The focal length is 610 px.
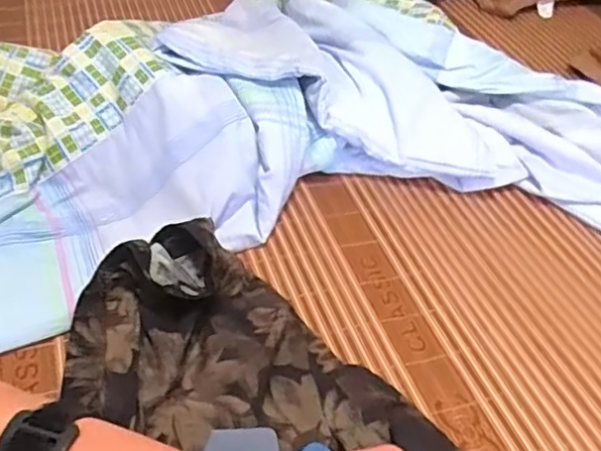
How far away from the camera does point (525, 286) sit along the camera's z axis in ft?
2.78

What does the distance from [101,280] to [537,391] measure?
0.51 metres

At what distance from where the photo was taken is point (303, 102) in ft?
2.94

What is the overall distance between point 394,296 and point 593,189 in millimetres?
379

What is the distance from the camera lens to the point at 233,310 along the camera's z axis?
674mm

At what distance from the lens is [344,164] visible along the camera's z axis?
930mm

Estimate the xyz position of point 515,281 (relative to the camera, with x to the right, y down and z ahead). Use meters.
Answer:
(0.281, 0.071, 0.855)

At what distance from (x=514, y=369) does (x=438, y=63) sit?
527 mm

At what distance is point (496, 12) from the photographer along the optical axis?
1.35 metres

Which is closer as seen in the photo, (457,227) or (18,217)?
(18,217)

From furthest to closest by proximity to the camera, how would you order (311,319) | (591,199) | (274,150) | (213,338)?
(591,199) → (274,150) → (311,319) → (213,338)

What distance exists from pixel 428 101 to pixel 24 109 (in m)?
0.61

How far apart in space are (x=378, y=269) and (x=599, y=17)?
96.7 cm

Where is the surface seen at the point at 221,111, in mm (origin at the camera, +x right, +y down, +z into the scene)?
(-113, -163, 852)

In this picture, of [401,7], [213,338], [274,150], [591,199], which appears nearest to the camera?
[213,338]

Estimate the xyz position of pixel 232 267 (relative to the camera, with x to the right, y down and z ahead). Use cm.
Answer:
(-8.3, 4.9, 72.8)

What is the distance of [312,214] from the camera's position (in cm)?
88.8

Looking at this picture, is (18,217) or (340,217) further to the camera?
(340,217)

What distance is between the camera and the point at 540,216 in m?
0.94

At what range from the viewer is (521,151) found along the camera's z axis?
3.187ft

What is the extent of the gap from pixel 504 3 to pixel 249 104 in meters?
0.77

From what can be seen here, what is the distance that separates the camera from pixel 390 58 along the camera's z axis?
97.1 cm
